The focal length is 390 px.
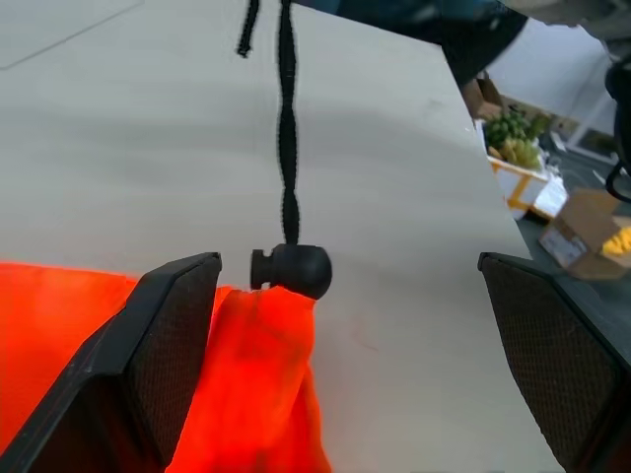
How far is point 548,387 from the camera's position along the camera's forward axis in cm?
7.3

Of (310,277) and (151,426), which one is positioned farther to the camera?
(310,277)

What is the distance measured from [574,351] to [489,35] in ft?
3.087

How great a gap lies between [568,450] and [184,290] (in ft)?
0.251

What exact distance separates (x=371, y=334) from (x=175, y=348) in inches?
4.66

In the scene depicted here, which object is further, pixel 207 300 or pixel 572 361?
pixel 207 300

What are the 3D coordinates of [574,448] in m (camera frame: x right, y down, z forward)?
(0.045, 0.036, 0.066)

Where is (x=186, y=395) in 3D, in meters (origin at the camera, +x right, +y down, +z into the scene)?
(-0.026, 0.032, 0.077)

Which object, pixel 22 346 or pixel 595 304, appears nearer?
pixel 595 304

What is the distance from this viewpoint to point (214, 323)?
103 mm

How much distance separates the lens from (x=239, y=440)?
0.310 feet

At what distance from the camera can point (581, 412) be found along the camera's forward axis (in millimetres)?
64

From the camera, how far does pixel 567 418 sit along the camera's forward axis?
0.221 ft

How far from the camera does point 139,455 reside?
0.063 metres

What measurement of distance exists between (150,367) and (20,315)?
8.1 centimetres

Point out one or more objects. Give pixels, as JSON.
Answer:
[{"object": "cord stopper", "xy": [293, 269]}]

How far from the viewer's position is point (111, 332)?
63 mm

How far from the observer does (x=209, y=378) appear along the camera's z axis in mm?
96
